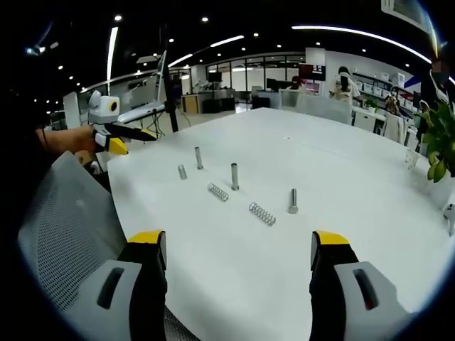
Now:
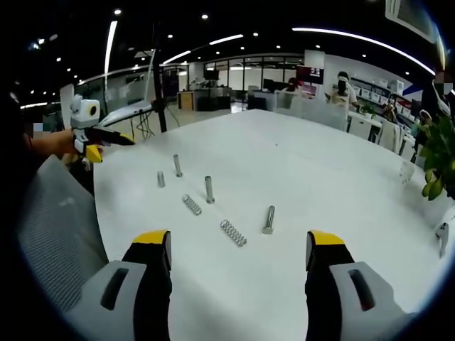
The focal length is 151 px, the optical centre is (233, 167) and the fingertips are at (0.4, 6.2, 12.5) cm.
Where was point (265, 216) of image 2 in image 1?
[289, 197]
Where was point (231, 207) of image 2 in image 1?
[256, 192]
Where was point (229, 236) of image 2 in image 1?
[259, 217]
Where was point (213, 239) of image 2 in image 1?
[241, 222]
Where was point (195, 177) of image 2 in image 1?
[217, 168]
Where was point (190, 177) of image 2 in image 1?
[212, 168]
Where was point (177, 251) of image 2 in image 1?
[202, 237]
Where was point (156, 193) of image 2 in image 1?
[179, 185]
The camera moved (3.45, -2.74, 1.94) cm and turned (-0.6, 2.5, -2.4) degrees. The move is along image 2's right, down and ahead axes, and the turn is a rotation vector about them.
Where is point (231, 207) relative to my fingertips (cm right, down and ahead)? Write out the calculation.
Same point in image 1: (256, 192)
Lens distortion: small
Corrected for the turn = (256, 192) rotated by (0.6, -2.5, 2.4) degrees = (248, 191)
Disparity in x = 248 − 231 = 17 px
Pixels from centre = 248 − 233 = 15 px
Depth = (focal length × move right − pixels from centre × move ahead) / disparity = (151 × 3.45 − 15 × 1.94) / 17 = (520.95 − 29.1) / 17 = 491.85 / 17 = 28.9 cm
Right of the camera = (x − centre x) × depth / focal length = (231 − 233) × 28.9 / 151 = -0.4 cm
Down from the camera = (y − centre y) × depth / focal length = (207 − 167) × 28.9 / 151 = 7.7 cm
From the fingertips = (right, down, depth) − fingertips = (-0.4, 7.7, 28.9) − (0.4, 6.2, 12.5) = (-0.8, 1.5, 16.4) cm
If I closed now, would that point be between the fingertips? no
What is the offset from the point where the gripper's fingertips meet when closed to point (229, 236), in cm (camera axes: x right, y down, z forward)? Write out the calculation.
Same point in image 1: (259, 217)
Lens distortion: small
Corrected for the turn = (259, 217) rotated by (0.6, -2.5, 2.4) degrees = (250, 216)
Disparity in x = 250 − 229 = 21 px
Pixels from centre = 250 − 233 = 17 px
Depth = (focal length × move right − pixels from centre × move ahead) / disparity = (151 × 3.45 − 17 × 1.94) / 21 = (520.95 − 32.98) / 21 = 487.97 / 21 = 23.2 cm
Right of the camera ≈ -0.6 cm
Down from the camera ≈ 11.6 cm
From the fingertips = (right, down, depth) − fingertips = (-0.6, 11.6, 23.2) − (0.4, 6.2, 12.5) = (-1.0, 5.4, 10.7) cm
If I closed now, would that point be between the fingertips? no
